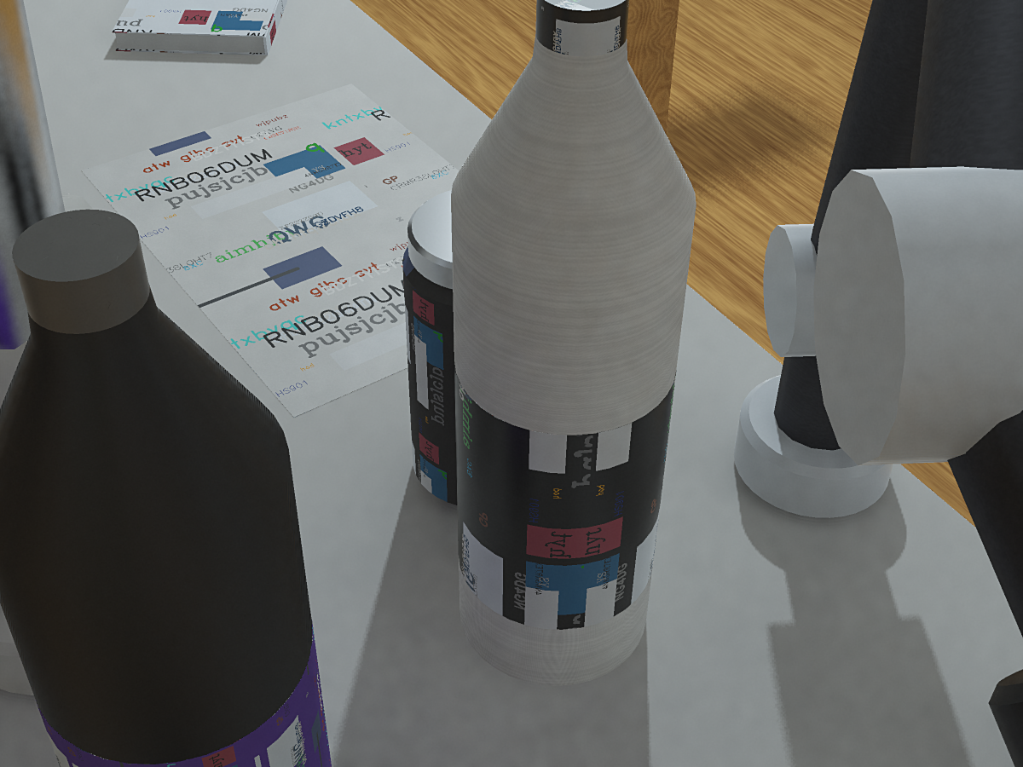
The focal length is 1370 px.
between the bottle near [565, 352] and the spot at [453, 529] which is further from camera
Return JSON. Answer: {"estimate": "spot at [453, 529]"}
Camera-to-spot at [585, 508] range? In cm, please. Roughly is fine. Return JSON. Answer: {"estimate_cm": 54}
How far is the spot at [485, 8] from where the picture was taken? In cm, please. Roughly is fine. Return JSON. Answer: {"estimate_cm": 268}
